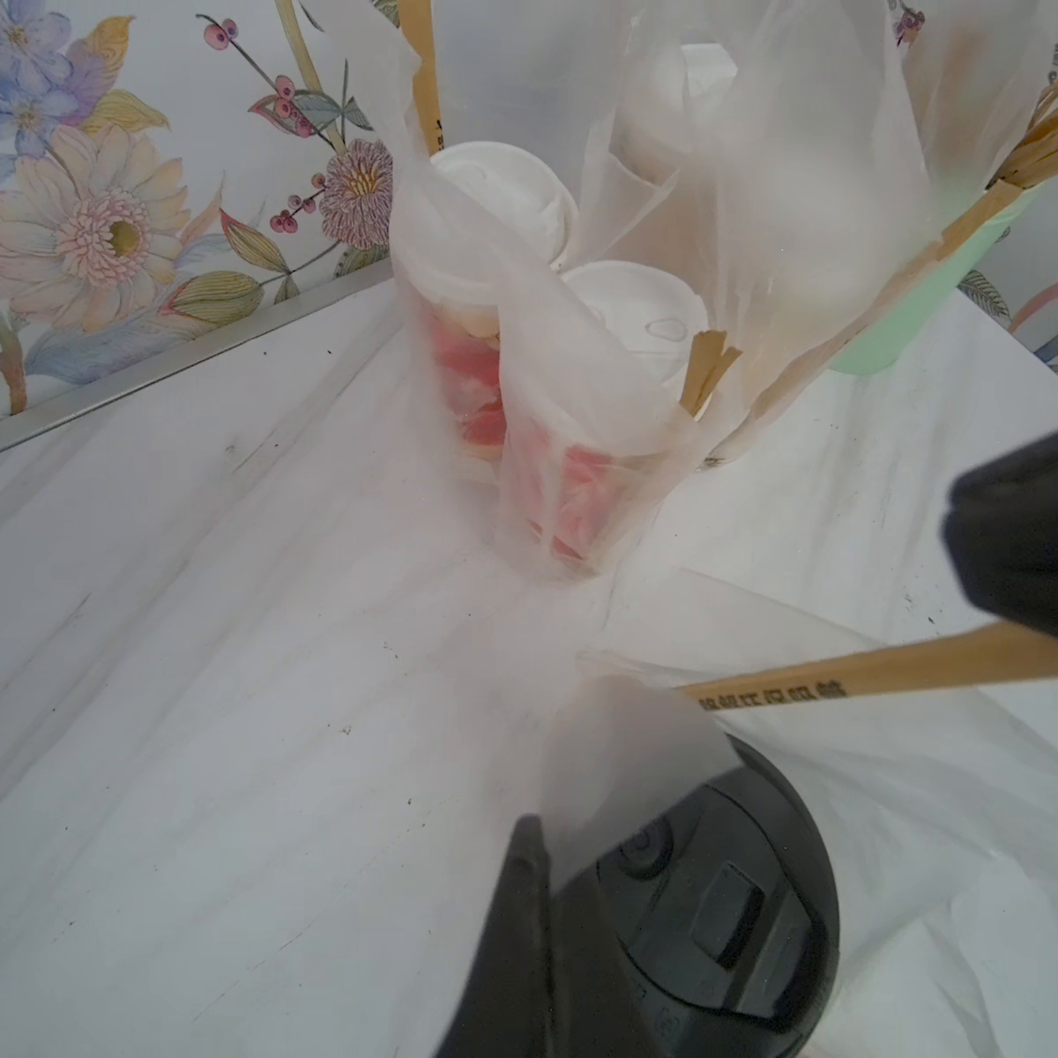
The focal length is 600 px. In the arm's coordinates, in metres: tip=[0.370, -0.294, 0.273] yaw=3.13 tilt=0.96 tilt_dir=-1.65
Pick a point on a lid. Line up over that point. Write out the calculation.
Lid: pixel (642, 302)
Where the gripper would land: (506, 852)
Error right in the picture ~ 0.045 m
Error up in the picture ~ 0.188 m
Picture right, in the arm's axes = (cos(yaw), sin(yaw)) = (cos(3.13), sin(3.13)) = (-1.000, 0.012)
Picture up, in the arm's axes = (-sin(yaw), cos(yaw)) = (-0.012, -1.000)
Move = error right * picture right + error up * picture up = 0.045 * (-1.000, 0.012) + 0.188 * (-0.012, -1.000) = (-0.047, -0.187) m
Goal = tip + move = (0.370, -0.294) + (-0.047, -0.187) = (0.323, -0.481) m
Distance to move = sqrt((-0.047)**2 + (-0.187)**2) = 0.193 m
Already lined up (within 0.02 m)? 0.193 >= 0.02, so no
